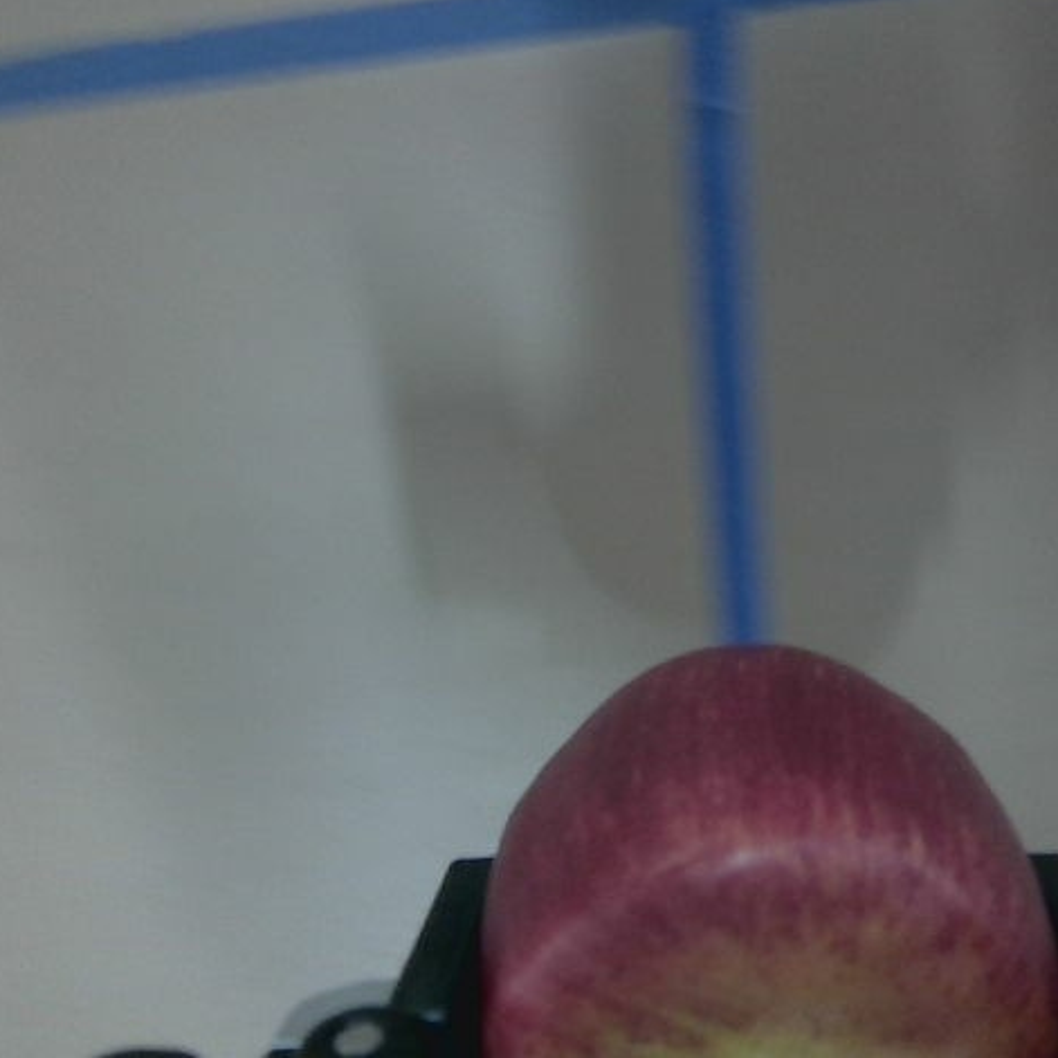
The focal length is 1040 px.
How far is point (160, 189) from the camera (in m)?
0.19
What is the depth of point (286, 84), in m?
0.19
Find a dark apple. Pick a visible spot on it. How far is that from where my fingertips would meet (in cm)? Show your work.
Where the fingertips would meet: at (754, 896), depth ≈ 16.0 cm
Dark apple: at (760, 865), depth ≈ 12.2 cm
Forward = object depth - fingertip depth = 12.2 - 16.0 = -3.8 cm
Right of the fingertips ≈ -0.2 cm
Down from the fingertips ≈ -1.7 cm
Distance = √(forward² + right² + down²) = √((-3.8)² + (-0.2)² + (-1.7)²) = 4.2 cm
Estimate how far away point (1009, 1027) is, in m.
0.12
